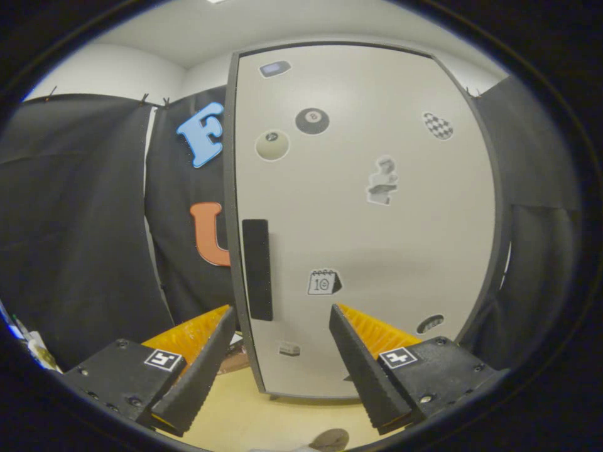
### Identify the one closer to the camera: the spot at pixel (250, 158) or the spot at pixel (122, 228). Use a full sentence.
Of the spot at pixel (122, 228) and the spot at pixel (250, 158), the one nearer the lens is the spot at pixel (250, 158).

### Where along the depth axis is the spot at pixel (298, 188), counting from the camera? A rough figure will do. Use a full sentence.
Looking through the camera, the spot at pixel (298, 188) is about 243 mm away.

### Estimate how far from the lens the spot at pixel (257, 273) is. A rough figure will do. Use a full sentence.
From the viewpoint of this photo, the spot at pixel (257, 273) is 262 mm away.

